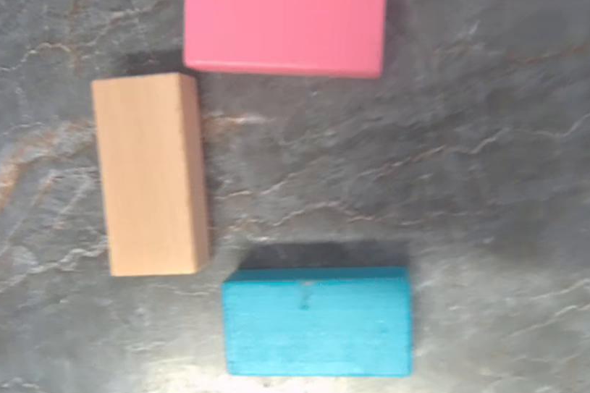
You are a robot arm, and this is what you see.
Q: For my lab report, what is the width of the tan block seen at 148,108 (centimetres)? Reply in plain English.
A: roughly 3.2 centimeters
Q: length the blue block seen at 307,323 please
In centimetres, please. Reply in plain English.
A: I'd put the blue block seen at 307,323 at 5.9 centimeters.
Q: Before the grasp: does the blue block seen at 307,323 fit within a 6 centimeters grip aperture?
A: Yep.
